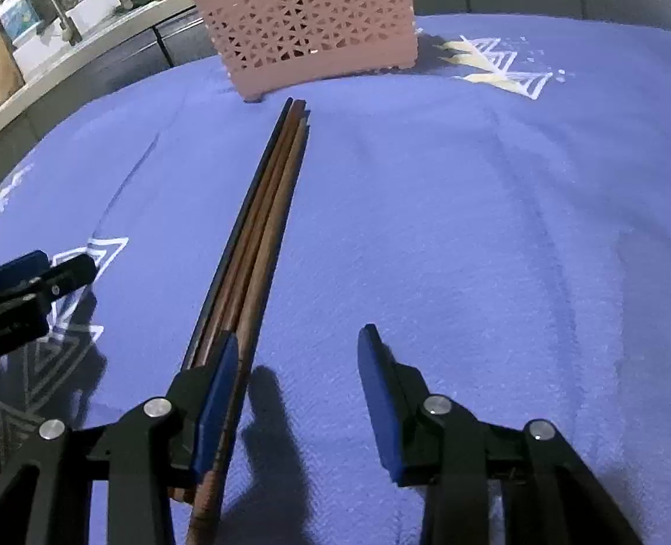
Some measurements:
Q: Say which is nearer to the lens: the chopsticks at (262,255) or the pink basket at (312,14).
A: chopsticks
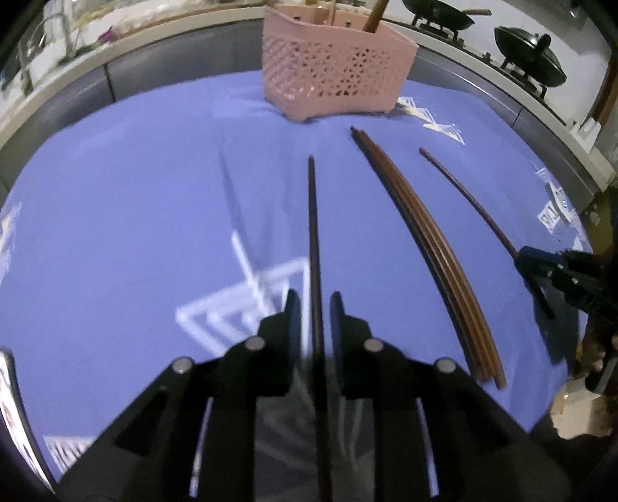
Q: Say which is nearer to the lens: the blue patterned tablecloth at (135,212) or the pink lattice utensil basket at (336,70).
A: blue patterned tablecloth
